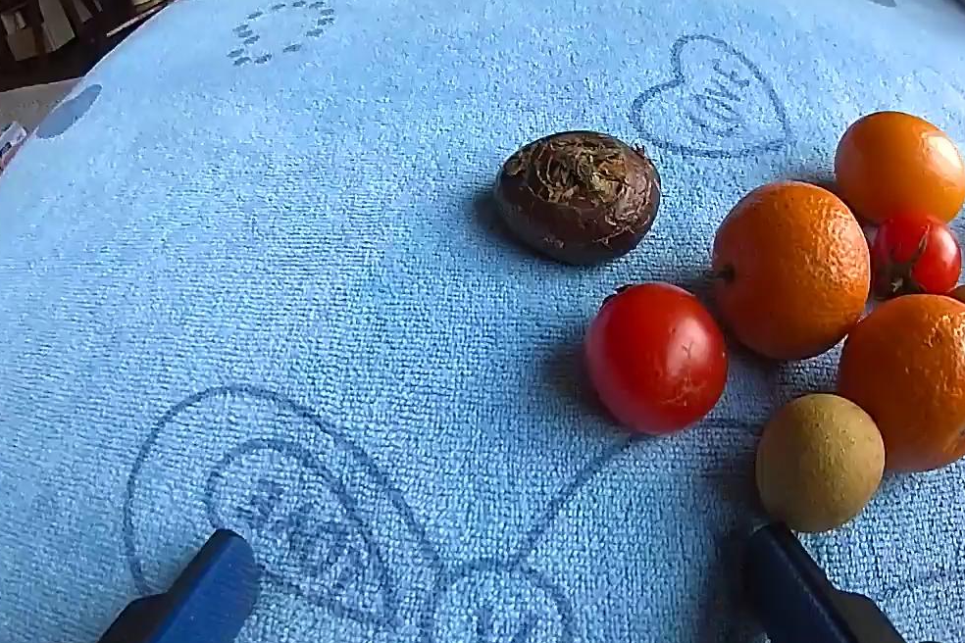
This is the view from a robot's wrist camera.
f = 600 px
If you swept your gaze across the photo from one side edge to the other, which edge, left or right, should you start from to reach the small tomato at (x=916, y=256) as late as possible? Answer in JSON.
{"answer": "left"}

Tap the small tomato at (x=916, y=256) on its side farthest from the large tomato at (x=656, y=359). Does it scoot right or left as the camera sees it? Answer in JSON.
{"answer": "left"}

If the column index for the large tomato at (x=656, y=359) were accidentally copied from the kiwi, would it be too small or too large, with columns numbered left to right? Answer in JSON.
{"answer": "too large"}

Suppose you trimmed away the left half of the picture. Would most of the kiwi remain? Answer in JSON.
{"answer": "yes"}

